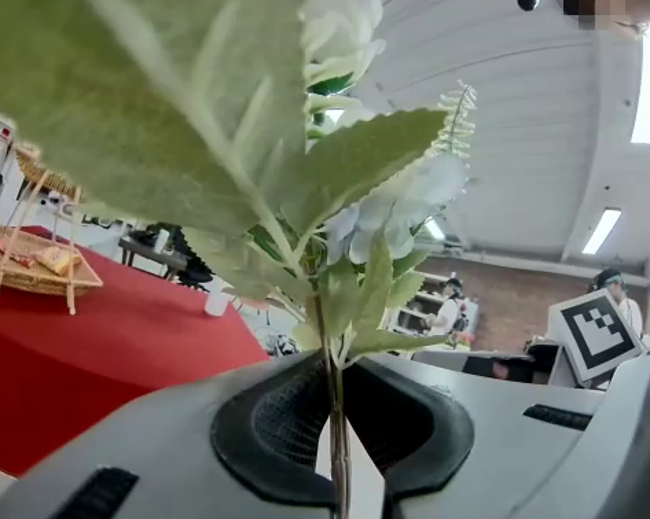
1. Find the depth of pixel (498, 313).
327.9 centimetres
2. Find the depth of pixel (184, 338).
39.5 centimetres
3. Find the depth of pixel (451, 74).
119.3 centimetres
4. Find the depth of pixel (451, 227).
344.2 centimetres
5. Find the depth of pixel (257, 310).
359.4 centimetres
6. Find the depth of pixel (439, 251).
433.9 centimetres
